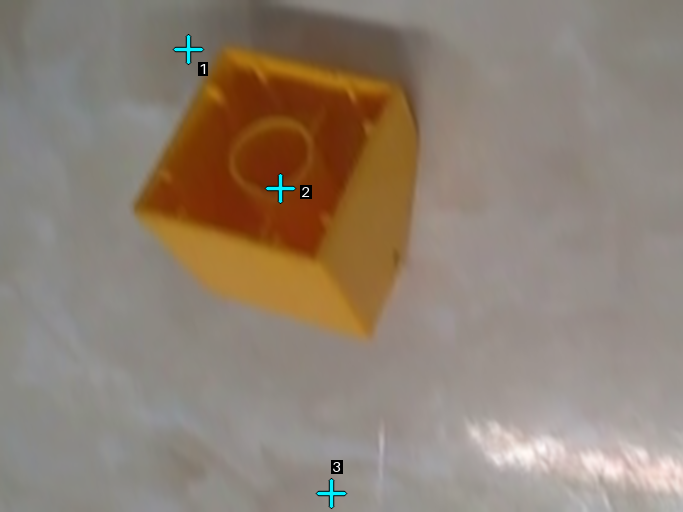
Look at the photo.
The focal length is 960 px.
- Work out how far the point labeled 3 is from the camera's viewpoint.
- It's 0.191 meters away.
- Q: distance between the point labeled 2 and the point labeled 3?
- ~0.074 meters
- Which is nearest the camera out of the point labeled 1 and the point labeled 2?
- The point labeled 2 is the nearer one.
